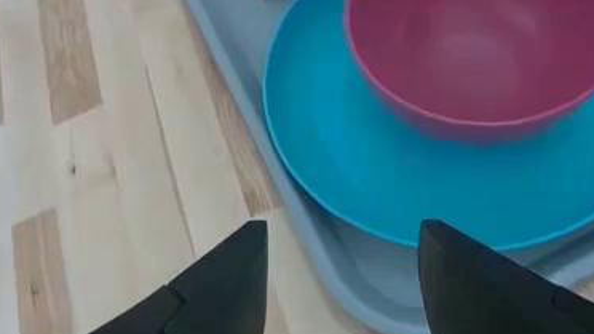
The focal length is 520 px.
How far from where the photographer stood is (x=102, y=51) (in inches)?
17.86

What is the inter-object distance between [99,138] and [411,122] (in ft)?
0.83

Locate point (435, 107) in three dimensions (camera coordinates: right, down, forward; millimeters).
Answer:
(92, -39, 344)

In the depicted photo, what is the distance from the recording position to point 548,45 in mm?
326

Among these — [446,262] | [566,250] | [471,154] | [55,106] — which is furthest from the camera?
[55,106]

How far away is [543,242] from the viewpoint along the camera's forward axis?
0.28 m

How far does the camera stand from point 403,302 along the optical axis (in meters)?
0.31

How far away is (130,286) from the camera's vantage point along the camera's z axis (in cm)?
35.7

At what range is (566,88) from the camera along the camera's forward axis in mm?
301

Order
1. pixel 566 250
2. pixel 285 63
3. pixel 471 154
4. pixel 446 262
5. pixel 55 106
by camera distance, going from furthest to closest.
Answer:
pixel 55 106 → pixel 285 63 → pixel 471 154 → pixel 566 250 → pixel 446 262

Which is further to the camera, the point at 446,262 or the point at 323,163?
the point at 323,163

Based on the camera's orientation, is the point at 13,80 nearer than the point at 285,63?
No

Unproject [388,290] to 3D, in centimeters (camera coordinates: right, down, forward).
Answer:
(5.5, 7.4, 31.6)

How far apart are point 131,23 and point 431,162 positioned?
29.4cm

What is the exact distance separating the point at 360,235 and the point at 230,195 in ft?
0.32

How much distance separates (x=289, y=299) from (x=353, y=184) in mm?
84

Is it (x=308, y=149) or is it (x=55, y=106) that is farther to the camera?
(x=55, y=106)

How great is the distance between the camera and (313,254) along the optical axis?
0.32 metres

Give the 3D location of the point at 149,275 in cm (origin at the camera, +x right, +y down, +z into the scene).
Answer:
(-10.1, 7.4, 35.7)

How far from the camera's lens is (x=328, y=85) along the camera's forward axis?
37.7cm

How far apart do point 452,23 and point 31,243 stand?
34.5 cm

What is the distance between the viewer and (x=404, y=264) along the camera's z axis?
0.32m

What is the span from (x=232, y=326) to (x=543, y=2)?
32.7 centimetres
